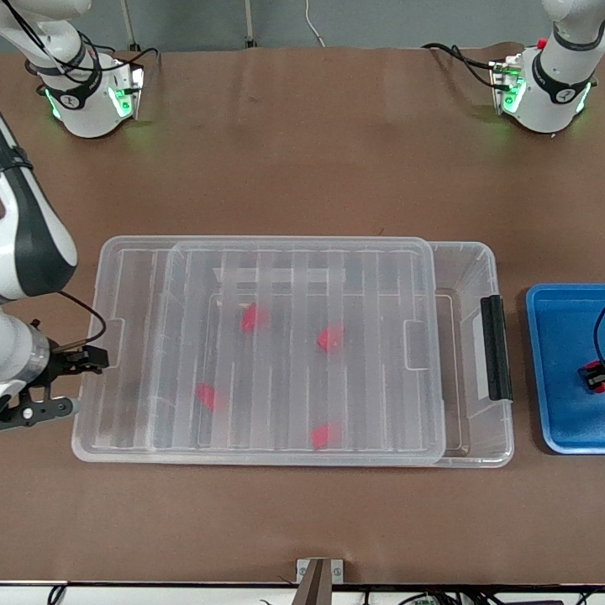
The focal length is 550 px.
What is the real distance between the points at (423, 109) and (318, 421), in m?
0.82
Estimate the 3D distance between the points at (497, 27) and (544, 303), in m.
1.87
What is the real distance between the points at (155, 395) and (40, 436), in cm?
32.6
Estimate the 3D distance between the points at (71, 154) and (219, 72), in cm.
40.5
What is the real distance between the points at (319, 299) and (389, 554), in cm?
46.5
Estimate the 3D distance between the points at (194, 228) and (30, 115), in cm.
50.9
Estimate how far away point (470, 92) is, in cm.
133.6
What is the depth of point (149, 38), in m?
2.48
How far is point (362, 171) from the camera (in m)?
1.25
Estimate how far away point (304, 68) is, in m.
1.36
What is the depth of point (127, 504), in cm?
101.3
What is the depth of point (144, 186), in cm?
125.3
